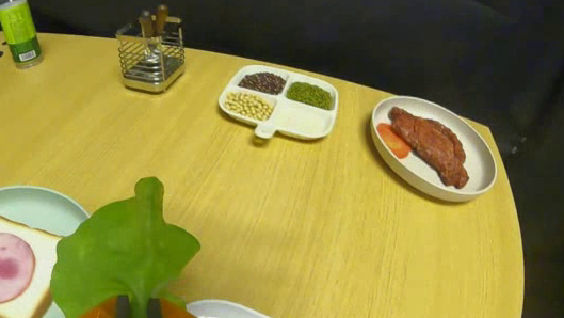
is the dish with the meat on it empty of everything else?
no, there's also something red and sliced next to the meat.
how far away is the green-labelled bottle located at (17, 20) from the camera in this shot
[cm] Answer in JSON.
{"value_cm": 44.1}
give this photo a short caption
lettuce held over a food-laden table
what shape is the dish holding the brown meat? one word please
round
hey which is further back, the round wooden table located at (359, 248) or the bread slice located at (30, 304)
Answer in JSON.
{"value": "round wooden table"}
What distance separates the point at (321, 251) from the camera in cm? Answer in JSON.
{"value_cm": 32.8}
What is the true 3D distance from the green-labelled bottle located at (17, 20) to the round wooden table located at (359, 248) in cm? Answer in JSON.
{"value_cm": 66.1}
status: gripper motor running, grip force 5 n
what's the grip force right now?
the grip force is 5 n.
